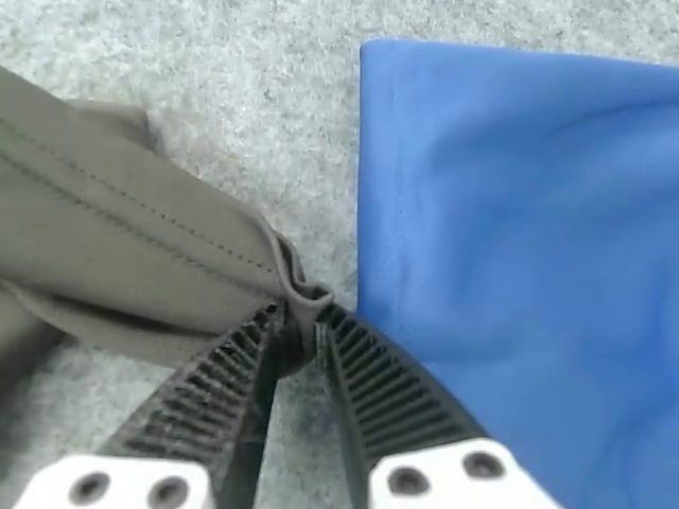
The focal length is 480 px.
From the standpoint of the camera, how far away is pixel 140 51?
149 millimetres

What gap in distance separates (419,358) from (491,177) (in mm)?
53

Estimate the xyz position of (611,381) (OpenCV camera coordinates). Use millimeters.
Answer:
(70, 33, 121)

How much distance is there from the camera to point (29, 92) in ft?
0.414

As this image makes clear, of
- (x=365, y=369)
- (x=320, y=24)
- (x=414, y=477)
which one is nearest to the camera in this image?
(x=414, y=477)

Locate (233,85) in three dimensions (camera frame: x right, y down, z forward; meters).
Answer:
(-0.031, -0.051, 0.151)

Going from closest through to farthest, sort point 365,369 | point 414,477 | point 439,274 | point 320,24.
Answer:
point 414,477, point 365,369, point 439,274, point 320,24

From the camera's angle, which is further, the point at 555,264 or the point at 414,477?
the point at 555,264

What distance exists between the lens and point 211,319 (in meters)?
0.128

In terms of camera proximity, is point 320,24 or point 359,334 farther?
point 320,24

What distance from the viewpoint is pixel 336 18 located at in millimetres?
161

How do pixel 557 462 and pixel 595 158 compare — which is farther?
pixel 595 158

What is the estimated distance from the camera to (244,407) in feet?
0.298

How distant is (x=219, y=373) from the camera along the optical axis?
3.89 inches

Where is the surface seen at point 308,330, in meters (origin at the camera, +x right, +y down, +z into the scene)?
(-0.007, 0.021, 0.126)

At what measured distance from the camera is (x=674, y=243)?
0.137 meters

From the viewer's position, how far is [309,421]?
0.133 meters

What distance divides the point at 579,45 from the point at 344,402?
0.153m

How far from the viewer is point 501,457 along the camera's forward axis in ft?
0.253

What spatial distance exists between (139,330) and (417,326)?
0.238 ft

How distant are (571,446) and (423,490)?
0.188 feet

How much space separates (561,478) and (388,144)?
0.300 ft

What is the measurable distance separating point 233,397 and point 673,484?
0.360ft
